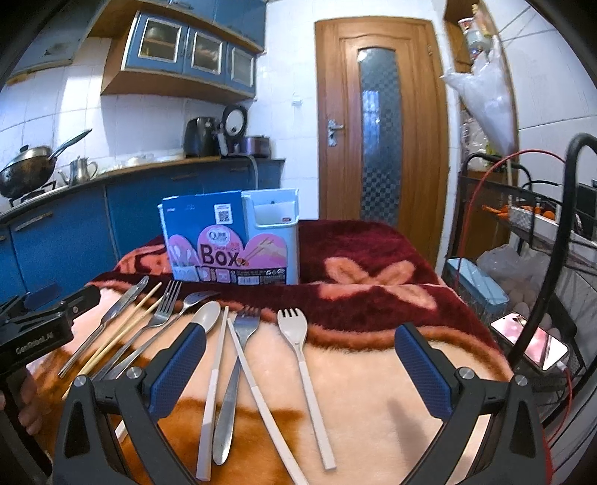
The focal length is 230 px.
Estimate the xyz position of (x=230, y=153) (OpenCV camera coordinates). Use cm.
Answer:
(-44.3, -67.9, 132.4)

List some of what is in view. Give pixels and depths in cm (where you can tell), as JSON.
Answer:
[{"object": "beige chopstick", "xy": [213, 381], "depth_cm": 14.4}, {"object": "beige spork", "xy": [302, 358], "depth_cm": 16.7}, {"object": "steel fork", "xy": [232, 390], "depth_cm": 14.0}, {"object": "phone", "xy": [533, 345]}, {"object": "pale blue utensil box", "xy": [231, 243], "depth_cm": 26.1}, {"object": "wire rack", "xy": [541, 231]}]

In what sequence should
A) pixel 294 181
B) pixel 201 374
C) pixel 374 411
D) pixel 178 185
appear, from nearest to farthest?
pixel 374 411 < pixel 201 374 < pixel 178 185 < pixel 294 181

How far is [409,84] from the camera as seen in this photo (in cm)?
101.0

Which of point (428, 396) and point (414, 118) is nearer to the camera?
point (428, 396)

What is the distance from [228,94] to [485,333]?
1794mm

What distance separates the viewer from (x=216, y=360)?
0.539 ft

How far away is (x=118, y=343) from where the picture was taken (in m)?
0.168

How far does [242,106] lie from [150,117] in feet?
2.276

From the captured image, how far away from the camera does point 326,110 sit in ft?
4.207

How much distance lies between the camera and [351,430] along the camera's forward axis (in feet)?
0.355

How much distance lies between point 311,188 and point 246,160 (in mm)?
533

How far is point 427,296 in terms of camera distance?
242mm

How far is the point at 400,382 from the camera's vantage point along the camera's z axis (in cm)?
14.0

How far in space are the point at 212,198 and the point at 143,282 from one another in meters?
0.165

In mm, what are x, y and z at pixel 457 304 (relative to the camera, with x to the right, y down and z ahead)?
(187, 54, 220)

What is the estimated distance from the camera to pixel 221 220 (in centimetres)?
25.6

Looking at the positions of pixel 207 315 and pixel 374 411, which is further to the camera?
pixel 207 315
